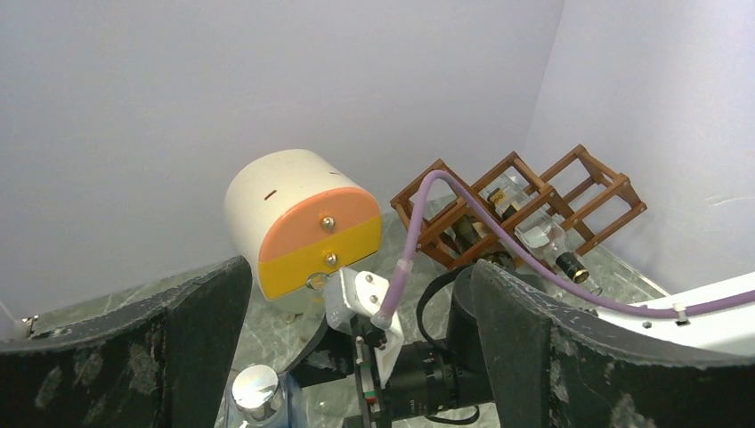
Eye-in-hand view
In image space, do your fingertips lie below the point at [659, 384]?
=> no
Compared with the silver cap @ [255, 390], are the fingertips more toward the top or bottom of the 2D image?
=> top
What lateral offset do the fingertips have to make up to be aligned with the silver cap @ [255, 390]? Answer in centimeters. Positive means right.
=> -8.2
